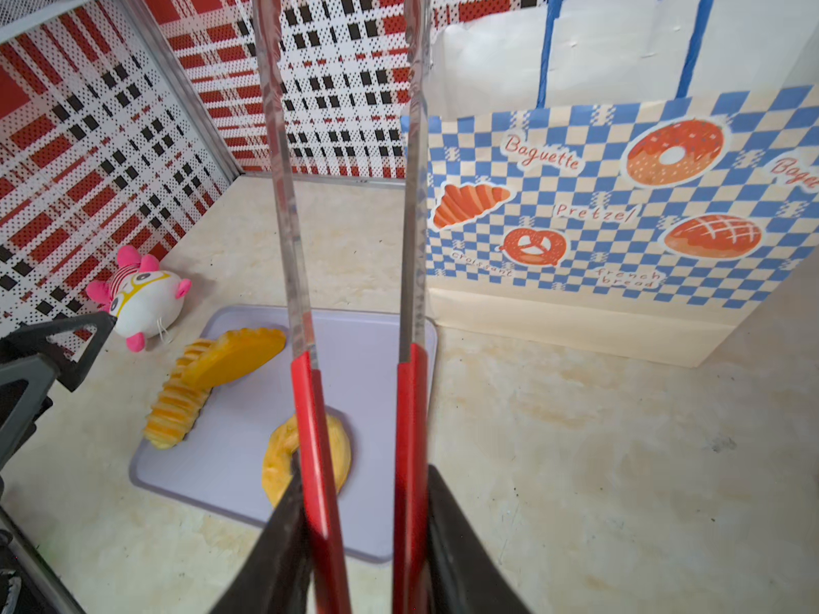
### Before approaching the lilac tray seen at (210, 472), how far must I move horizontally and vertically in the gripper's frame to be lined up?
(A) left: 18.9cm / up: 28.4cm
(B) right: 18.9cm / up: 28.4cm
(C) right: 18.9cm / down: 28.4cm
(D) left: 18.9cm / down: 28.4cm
D

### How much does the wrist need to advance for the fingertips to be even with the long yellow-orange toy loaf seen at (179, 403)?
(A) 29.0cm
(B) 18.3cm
A

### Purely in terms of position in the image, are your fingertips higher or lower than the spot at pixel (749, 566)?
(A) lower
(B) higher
B

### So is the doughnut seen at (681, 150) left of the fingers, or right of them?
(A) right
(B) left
A

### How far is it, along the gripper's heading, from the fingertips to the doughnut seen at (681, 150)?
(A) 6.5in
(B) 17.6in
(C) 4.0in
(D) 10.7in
A

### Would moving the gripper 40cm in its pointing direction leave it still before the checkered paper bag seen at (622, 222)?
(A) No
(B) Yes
A

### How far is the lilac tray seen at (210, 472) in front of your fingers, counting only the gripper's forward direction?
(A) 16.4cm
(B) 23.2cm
B

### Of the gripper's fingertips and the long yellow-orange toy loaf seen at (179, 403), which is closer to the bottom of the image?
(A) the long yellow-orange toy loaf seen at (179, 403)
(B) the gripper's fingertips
B

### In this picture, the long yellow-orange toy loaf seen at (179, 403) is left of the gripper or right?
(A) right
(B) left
B

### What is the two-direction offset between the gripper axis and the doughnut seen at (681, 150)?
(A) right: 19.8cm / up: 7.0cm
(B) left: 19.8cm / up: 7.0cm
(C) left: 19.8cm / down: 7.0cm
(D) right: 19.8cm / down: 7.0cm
A

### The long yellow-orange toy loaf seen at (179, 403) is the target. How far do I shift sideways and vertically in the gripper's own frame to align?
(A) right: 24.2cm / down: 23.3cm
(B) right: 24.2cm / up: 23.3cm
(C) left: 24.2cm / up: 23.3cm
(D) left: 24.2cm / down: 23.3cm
D

